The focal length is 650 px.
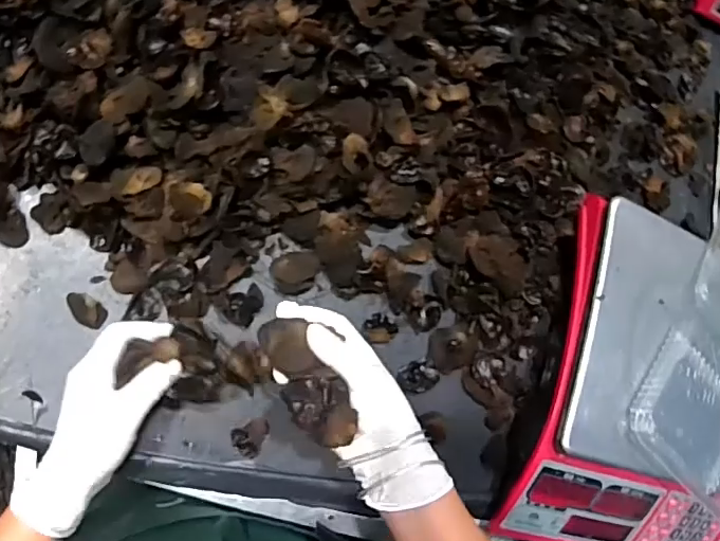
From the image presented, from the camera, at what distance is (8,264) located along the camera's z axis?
0.470 m

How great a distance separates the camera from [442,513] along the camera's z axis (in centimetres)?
43.1

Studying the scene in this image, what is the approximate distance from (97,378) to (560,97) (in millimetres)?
480

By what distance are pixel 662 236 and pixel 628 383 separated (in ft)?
0.438

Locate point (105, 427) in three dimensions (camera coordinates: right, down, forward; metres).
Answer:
(-0.172, 0.107, 0.411)

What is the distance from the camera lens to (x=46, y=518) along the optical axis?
374 mm

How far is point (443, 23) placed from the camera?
20.10 inches

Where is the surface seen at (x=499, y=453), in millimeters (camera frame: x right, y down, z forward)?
(133, 169, 585)

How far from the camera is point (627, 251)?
1.724 feet

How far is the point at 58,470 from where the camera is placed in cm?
39.2

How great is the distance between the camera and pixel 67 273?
48.4cm

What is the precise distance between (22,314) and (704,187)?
74.3cm

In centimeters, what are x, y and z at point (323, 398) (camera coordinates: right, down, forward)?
(-2.5, 8.8, 44.4)

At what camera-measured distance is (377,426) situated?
17.51 inches

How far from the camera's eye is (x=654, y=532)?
1.873 ft

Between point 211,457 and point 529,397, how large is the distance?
29.1 cm
